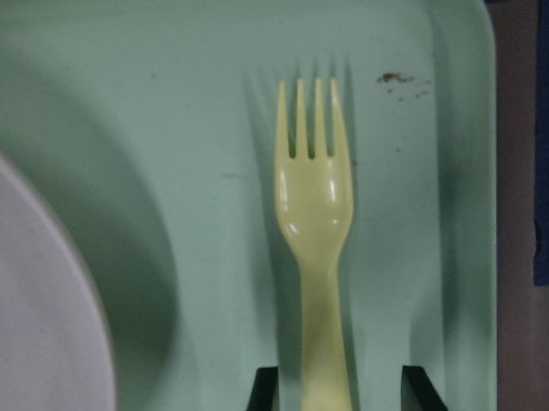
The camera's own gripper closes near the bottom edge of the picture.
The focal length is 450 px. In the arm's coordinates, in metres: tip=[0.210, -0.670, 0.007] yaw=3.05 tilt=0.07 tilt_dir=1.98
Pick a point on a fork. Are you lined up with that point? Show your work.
Fork: at (313, 203)
Going straight down, the gripper lands at: (339, 389)
Offset right in the image ≈ -0.008 m
Offset up in the image ≈ 0.070 m
Image right, in the arm's axes = (cos(yaw), sin(yaw)) = (cos(3.05), sin(3.05)) = (-0.996, 0.091)
Image up, in the arm's axes = (-sin(yaw), cos(yaw)) = (-0.091, -0.996)
Move = offset right × image right + offset up × image up = -0.008 × (-0.996, 0.091) + 0.070 × (-0.091, -0.996) = (0.002, -0.070) m
Goal = tip + move = (0.210, -0.670) + (0.002, -0.070) = (0.212, -0.740) m
Length of the move = √(0.002² + (-0.070)²) = 0.070 m
Lined up (within 0.02 m)? 0.070 ≥ 0.02, so no
